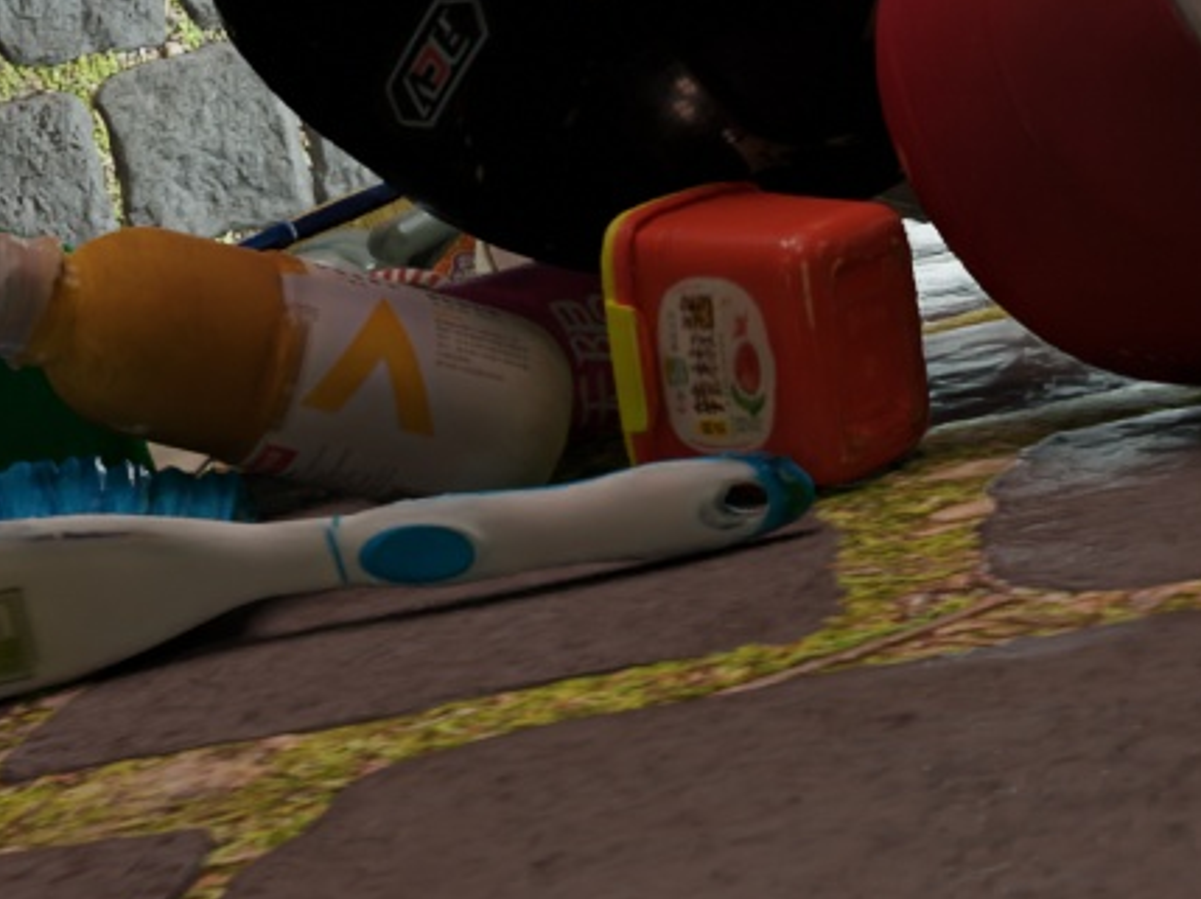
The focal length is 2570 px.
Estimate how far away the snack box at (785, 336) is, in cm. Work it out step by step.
Edges: (606, 332), (922, 332)
Real size ≈ 9.5 cm
Size in pixels = 922 - 606 = 316 px
Distance = focal length * real size / size in pixels = 2570 * 9.5 / 316 = 77.3 cm
